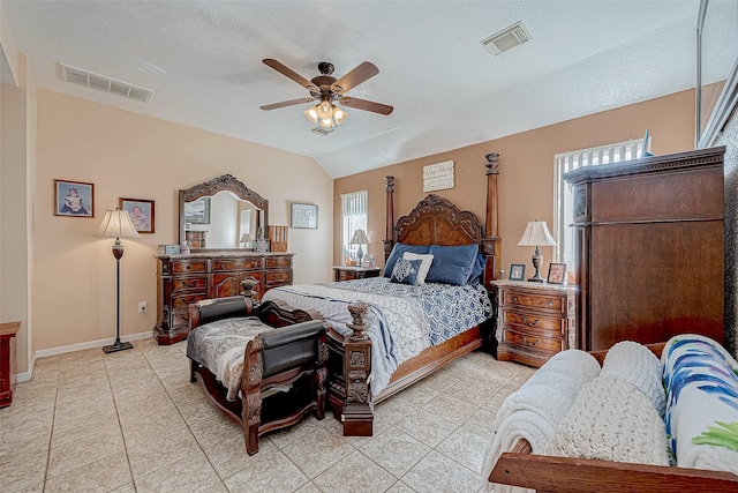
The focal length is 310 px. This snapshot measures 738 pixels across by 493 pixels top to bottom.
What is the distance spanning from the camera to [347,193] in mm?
5844

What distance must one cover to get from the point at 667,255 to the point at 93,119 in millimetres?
5250

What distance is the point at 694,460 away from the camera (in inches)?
19.9

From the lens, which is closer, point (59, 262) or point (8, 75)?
point (8, 75)

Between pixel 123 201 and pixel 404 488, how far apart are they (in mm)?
4327

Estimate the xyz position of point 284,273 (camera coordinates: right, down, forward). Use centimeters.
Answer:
(-136, 43, 492)

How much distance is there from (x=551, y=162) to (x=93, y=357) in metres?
5.47

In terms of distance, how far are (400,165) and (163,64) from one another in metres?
3.25

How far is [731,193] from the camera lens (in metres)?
1.12

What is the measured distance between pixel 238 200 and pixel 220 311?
253 centimetres

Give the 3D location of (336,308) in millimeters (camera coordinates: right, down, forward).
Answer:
(-262, 497, 2443)

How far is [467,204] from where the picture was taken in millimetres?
4141

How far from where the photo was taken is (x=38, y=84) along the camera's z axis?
326 centimetres

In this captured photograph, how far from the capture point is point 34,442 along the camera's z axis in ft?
6.26

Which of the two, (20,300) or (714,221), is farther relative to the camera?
(20,300)

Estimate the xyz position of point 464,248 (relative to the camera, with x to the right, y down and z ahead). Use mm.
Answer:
(1167, 28, 3756)

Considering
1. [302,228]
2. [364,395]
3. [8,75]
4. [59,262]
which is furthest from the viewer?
[302,228]

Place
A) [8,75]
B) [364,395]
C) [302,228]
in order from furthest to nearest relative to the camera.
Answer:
[302,228] → [8,75] → [364,395]

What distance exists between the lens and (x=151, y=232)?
4.04m

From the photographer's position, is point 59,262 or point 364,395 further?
point 59,262

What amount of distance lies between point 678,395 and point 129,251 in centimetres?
491

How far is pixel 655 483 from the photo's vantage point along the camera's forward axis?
1.64 ft

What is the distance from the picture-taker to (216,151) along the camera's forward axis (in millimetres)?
4551
